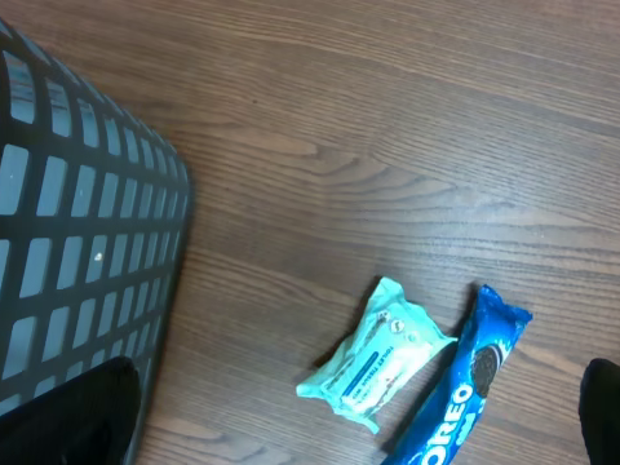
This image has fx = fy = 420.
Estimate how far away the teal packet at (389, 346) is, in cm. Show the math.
Actual size ≈ 11.6 cm
Opposite edges: (337, 414), (420, 307)
Apparent size = √((420 − 337)² + (414 − 307)²) = 135 px
Distance = focal length × actual size / apparent size = 420 × 11.6 / 135 = 36.1 cm
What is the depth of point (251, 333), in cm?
39.6
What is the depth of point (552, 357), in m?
0.386
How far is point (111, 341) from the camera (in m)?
0.273
